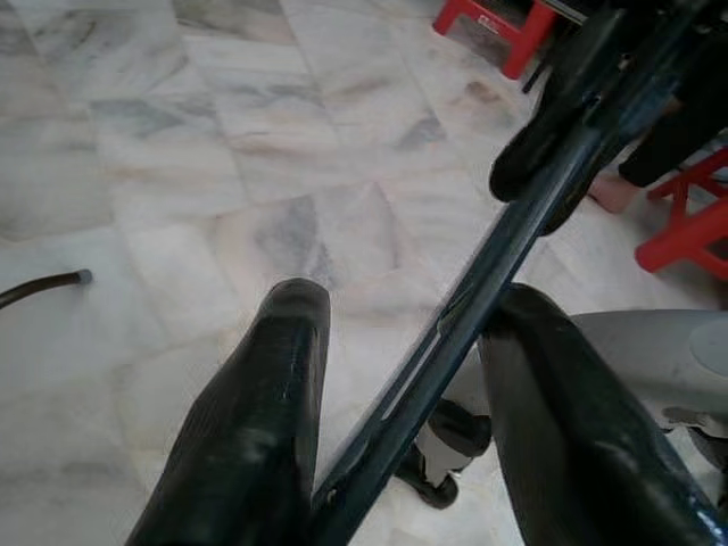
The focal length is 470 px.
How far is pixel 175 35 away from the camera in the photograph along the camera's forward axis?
118.6 centimetres

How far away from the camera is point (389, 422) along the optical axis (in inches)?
3.01

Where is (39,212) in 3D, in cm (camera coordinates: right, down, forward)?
(-63.4, -11.4, 88.2)

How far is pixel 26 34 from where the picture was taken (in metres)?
1.061

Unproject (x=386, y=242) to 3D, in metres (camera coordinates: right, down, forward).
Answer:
(0.039, -0.065, 1.051)

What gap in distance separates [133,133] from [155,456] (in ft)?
2.232

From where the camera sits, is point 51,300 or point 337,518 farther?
point 51,300

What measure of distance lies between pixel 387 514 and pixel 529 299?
800 millimetres

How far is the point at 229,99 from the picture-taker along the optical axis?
113.0 cm

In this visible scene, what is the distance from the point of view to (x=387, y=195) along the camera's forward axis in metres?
1.117

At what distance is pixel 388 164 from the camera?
1168mm

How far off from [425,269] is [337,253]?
204 mm

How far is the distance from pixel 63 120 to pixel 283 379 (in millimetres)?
1170

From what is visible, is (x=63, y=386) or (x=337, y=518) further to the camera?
(x=63, y=386)

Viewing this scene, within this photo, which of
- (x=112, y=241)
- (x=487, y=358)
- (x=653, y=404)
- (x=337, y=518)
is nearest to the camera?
(x=337, y=518)

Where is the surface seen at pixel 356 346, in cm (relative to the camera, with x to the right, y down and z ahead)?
(-2.5, 14.9, 91.8)

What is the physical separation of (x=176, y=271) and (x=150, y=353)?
6.52 inches

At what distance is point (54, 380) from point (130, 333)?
0.135 metres

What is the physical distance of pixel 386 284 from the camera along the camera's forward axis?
1.000m

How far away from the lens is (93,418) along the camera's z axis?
2.476ft

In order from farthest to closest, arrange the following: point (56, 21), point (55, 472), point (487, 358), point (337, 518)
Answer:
point (56, 21) → point (55, 472) → point (487, 358) → point (337, 518)

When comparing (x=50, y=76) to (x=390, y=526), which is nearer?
(x=390, y=526)

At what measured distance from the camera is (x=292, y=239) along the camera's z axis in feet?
3.263
